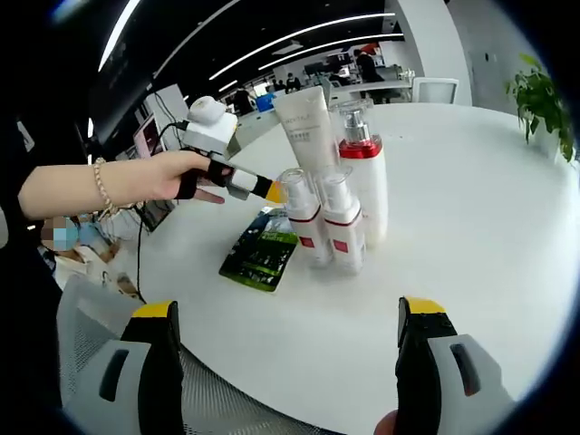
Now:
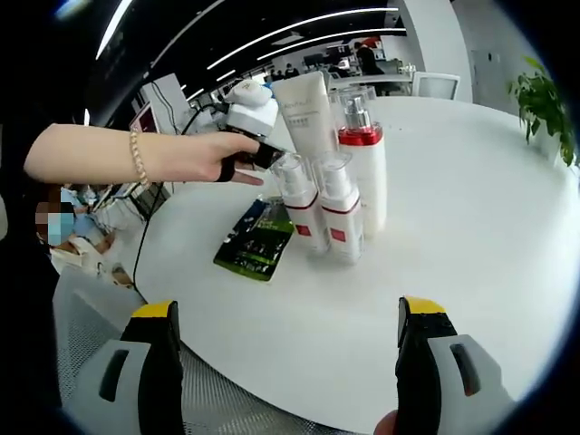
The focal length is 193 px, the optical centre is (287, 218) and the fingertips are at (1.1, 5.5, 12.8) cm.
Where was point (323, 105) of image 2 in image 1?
[324, 120]
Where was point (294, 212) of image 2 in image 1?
[298, 225]
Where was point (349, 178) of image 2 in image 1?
[350, 190]
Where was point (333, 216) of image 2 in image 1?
[336, 228]
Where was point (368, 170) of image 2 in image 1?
[369, 182]
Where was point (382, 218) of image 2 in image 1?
[384, 228]
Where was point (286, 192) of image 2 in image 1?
[289, 206]
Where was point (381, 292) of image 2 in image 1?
[383, 300]
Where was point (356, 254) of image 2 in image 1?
[359, 264]
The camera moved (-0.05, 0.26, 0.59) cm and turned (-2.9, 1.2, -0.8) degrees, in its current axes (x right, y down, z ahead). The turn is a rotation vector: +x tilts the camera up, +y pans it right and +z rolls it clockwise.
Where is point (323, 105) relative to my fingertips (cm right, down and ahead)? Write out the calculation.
In image 1: (324, 120)
Lens distortion: too large to triangulate
Depth by eye ≈ 14.9 cm
Right of the camera ≈ 3.3 cm
Down from the camera ≈ -10.1 cm
Offset = (right, down, depth) − fingertips = (3.3, -10.1, 14.9) − (1.1, 5.5, 12.8) = (2.2, -15.6, 2.1) cm
Would the fingertips close on that exact spot? no
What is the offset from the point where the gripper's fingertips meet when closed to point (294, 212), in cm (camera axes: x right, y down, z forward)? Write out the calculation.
In image 1: (298, 225)
Lens distortion: small
Corrected for the turn = (298, 225) rotated by (2.9, -1.2, 0.8) degrees = (294, 215)
Parallax in y = 215 − 212 = 3 px, too small to triangulate
Depth by eye ≈ 17.9 cm
Right of the camera = (x − centre x) × depth ÷ focal length = (294 − 287) × 17.9 ÷ 193 = 0.6 cm
Down from the camera = (y − centre y) × depth ÷ focal length = (212 − 218) × 17.9 ÷ 193 = -0.6 cm
Offset = (right, down, depth) − fingertips = (0.6, -0.6, 17.9) − (1.1, 5.5, 12.8) = (-0.5, -6.1, 5.1) cm
Would the fingertips close on that exact spot? no
